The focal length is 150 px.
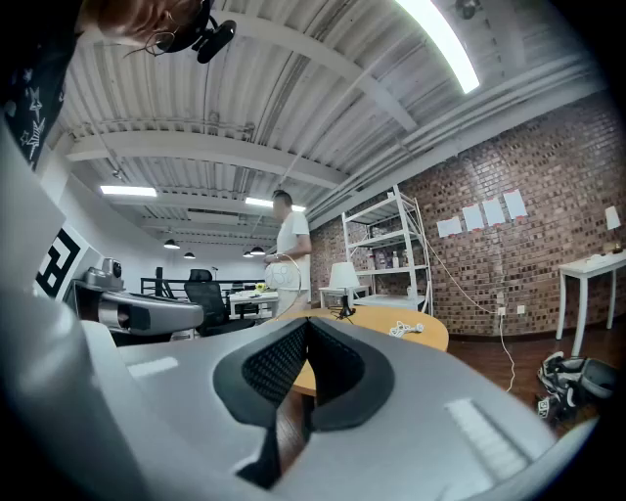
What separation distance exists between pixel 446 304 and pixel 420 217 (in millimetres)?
1121

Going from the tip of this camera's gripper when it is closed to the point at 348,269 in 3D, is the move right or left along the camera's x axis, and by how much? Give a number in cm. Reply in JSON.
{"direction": "right", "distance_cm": 22.4}

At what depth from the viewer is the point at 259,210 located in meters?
3.10

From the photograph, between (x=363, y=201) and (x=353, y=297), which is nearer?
(x=353, y=297)

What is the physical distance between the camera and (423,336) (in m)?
0.44

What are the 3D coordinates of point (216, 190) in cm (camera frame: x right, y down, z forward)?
(-186.7, -107.6, 242.6)

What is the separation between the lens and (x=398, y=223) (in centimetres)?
189.4

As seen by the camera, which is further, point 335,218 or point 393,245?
point 335,218

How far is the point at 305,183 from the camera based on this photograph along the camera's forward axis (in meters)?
2.68

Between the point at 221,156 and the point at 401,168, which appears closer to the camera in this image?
the point at 221,156

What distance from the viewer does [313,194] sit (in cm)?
306.9

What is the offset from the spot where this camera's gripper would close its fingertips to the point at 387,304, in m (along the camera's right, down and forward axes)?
(0.825, 0.595, 1.355)

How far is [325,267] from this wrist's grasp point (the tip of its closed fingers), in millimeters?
3223

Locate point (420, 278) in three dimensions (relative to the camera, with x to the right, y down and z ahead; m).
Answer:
(1.346, 0.408, 1.603)

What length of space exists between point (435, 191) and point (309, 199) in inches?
96.80

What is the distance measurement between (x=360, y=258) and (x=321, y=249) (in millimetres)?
1131

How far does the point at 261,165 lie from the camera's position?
1.70 meters

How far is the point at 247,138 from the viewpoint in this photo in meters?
1.53

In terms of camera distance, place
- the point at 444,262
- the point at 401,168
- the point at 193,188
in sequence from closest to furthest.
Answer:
the point at 444,262 < the point at 401,168 < the point at 193,188

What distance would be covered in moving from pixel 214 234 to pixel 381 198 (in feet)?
14.99

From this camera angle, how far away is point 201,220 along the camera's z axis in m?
2.97

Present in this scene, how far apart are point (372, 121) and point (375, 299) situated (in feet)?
7.36

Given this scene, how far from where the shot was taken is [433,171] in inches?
57.61

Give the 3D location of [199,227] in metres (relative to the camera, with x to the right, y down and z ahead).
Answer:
(-3.159, -0.516, 3.430)

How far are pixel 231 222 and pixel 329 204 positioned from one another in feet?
7.93

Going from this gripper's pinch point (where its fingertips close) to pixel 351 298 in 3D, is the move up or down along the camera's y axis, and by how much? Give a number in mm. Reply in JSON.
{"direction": "down", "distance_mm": 660}

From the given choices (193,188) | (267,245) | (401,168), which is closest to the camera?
(401,168)
